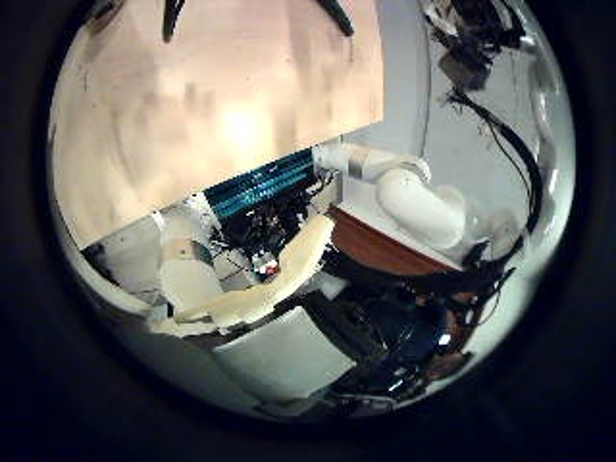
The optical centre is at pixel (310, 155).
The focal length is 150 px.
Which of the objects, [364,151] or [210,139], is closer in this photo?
[210,139]

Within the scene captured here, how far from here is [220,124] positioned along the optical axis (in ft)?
0.759

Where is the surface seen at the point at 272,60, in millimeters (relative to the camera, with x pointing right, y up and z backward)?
(-77, 195, -259)

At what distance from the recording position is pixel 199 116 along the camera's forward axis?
0.203 metres

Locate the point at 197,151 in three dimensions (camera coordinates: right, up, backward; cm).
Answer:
(-19.7, 0.8, -21.4)

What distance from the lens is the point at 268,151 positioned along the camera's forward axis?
0.312m

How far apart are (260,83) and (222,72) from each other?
7.8 centimetres

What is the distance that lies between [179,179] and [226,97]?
0.170 meters

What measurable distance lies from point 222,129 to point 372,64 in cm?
59.4

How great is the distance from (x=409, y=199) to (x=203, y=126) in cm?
39.0

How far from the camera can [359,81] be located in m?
0.470

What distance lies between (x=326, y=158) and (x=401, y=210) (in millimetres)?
269

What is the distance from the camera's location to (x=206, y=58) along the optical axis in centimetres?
18.1

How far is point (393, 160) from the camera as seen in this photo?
32.8 centimetres

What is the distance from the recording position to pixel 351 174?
16.41 inches

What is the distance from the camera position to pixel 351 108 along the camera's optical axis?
479mm

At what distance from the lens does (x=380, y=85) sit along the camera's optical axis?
1.931 ft

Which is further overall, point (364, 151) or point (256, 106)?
point (364, 151)

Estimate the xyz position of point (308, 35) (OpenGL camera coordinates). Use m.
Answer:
(-0.003, 0.296, -0.293)

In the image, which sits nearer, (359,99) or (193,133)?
(193,133)

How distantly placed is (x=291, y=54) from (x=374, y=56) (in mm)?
428
